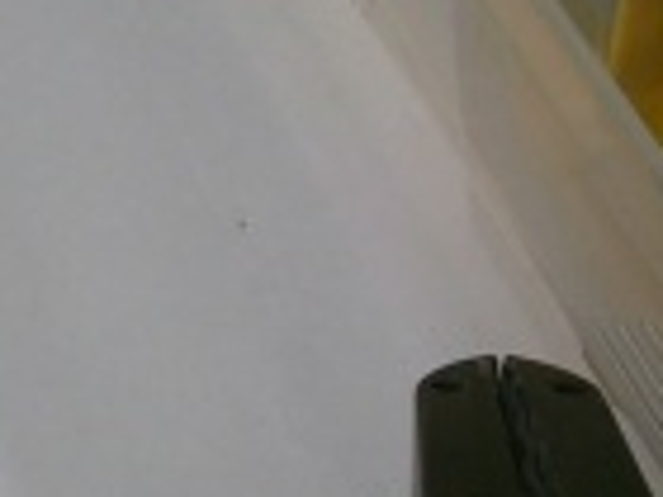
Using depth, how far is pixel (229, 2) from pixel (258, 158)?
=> Approximately 1.6 inches
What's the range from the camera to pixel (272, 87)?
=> Approximately 8.7 inches
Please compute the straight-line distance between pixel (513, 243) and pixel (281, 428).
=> Approximately 2.2 inches
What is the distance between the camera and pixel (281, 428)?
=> Approximately 7.4 inches
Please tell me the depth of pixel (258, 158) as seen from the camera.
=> Approximately 8.5 inches
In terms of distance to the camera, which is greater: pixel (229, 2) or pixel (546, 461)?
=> Pixel (229, 2)
